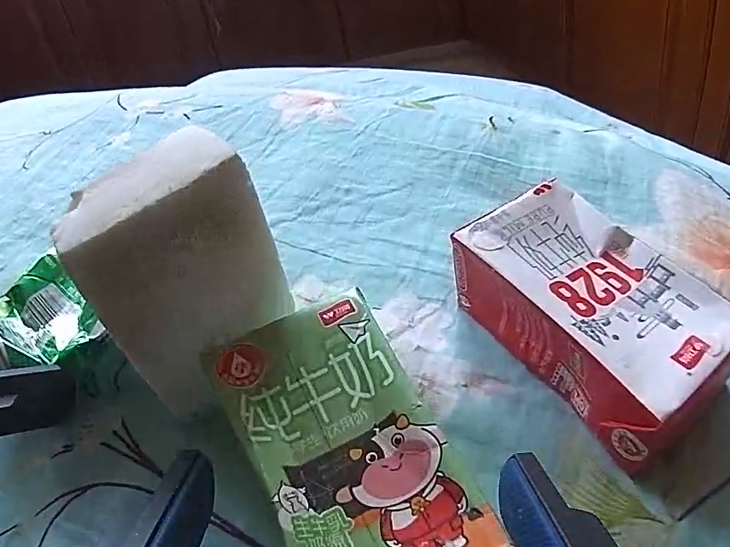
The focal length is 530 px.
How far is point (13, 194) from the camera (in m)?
0.304
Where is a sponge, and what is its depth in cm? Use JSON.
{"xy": [167, 247], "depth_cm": 11.5}
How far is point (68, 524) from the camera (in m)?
0.141
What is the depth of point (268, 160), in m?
0.255
